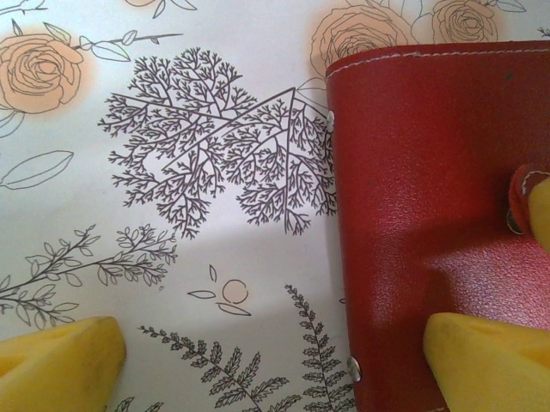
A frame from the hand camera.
the spot at pixel [210, 297] depth (millimeters):
98
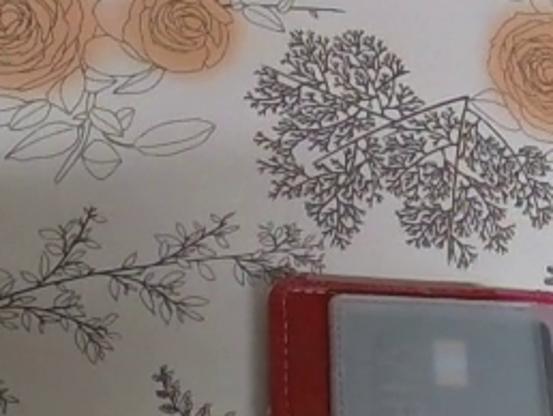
the spot at pixel [226, 131] depth (millimeters):
207
